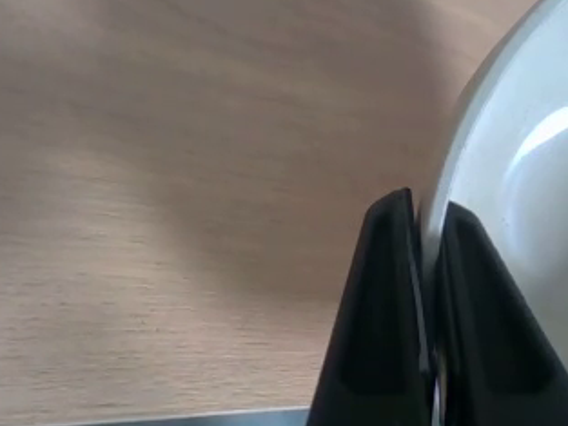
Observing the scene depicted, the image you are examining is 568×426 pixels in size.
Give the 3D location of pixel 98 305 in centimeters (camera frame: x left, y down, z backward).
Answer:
(3.8, 2.0, -13.2)

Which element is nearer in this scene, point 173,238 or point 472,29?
point 173,238

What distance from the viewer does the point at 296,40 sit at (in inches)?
6.98

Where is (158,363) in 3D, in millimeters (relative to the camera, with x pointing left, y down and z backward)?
(27, 34, -136)

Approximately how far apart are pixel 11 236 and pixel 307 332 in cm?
7.3

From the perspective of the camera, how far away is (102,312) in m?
0.132

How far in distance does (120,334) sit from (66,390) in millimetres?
15

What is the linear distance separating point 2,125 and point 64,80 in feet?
0.055

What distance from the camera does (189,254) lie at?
0.476ft

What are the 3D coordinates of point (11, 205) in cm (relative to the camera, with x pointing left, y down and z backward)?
(5.3, -0.1, -12.8)

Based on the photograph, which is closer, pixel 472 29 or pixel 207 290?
pixel 207 290

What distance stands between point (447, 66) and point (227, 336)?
13.0 centimetres

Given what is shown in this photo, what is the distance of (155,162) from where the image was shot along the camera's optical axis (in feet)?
0.478

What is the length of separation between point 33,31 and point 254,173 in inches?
2.28

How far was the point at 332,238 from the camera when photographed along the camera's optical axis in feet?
0.553

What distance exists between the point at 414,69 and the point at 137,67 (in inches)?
3.82

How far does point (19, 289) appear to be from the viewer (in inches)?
4.92

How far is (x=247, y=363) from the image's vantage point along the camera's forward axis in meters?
0.147

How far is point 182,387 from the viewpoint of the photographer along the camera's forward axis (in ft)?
0.453

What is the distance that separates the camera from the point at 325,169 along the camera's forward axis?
0.567 feet

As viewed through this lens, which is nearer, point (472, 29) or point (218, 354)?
point (218, 354)
